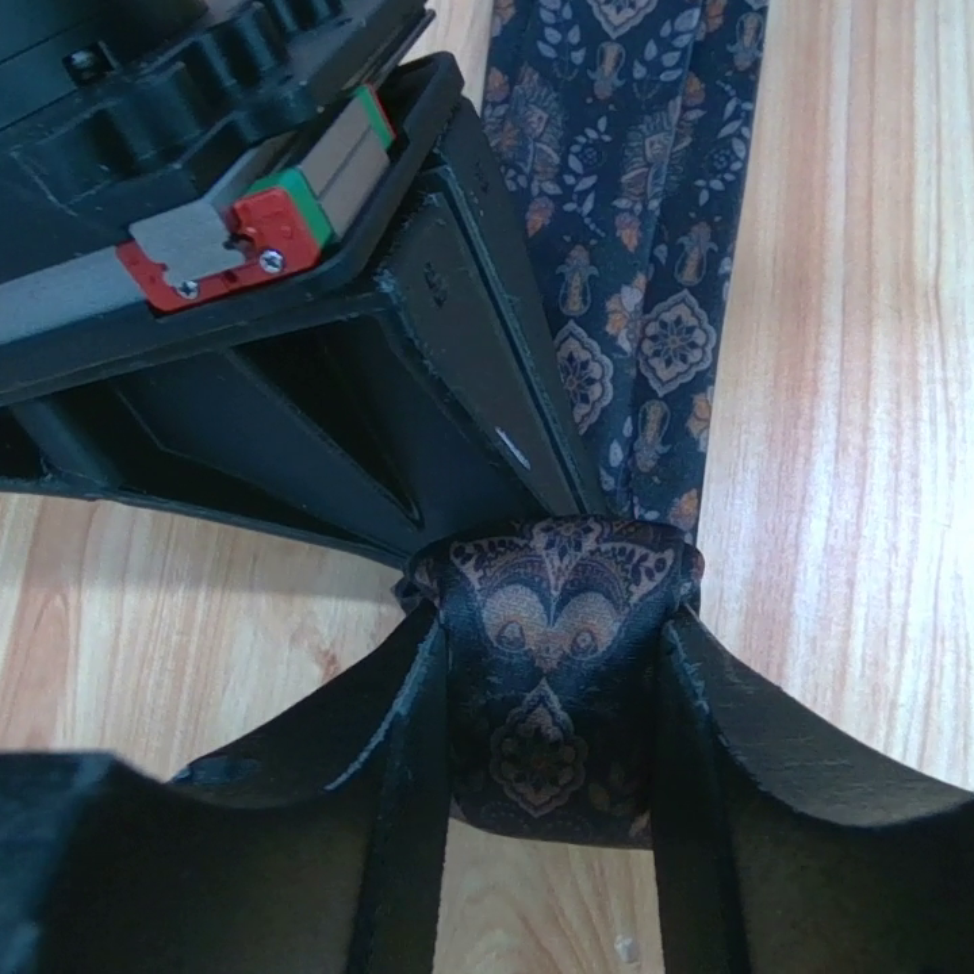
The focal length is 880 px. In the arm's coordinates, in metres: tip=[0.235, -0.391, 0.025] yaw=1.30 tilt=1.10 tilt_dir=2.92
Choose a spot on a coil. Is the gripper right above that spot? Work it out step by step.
Coil: pixel (553, 609)
Going straight down, the gripper lands at: (554, 607)
Error right in the picture ≈ 0.003 m
Error up in the picture ≈ -0.002 m
Picture right, in the arm's axes = (cos(yaw), sin(yaw)) = (cos(1.30), sin(1.30)) = (0.267, 0.964)
Picture up, in the arm's axes = (-sin(yaw), cos(yaw)) = (-0.964, 0.267)
Move = error right · picture right + error up · picture up = 0.003 · (0.267, 0.964) + (-0.002) · (-0.964, 0.267) = (0.003, 0.002) m
New position = tip + move = (0.235, -0.391) + (0.003, 0.002) = (0.238, -0.389) m
Length of the move = √(0.003² + 0.002²) = 0.004 m
Lined up (within 0.02 m)? 0.004 < 0.02, so yes
